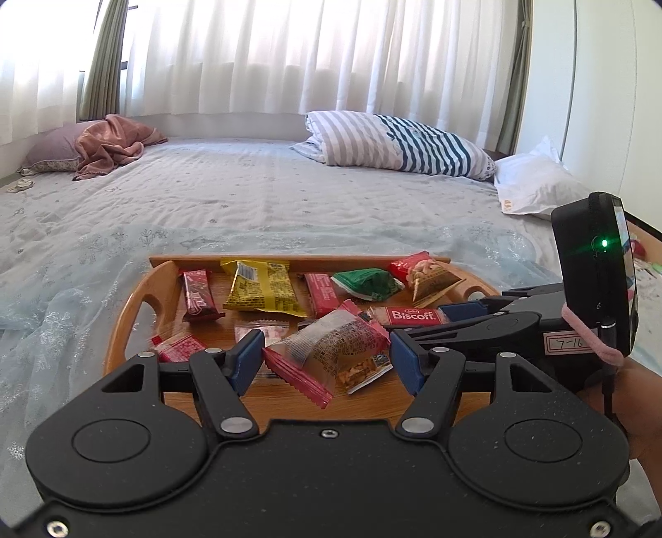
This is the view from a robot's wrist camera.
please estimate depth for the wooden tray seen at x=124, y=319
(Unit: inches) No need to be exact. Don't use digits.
eight inches
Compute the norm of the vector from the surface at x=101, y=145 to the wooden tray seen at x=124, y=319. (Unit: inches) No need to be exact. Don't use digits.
thirty-four inches
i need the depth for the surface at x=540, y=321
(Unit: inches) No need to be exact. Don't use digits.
five inches
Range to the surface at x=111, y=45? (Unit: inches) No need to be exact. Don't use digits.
thirty-five inches
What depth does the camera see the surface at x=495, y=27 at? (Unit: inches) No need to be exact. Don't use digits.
fifty inches
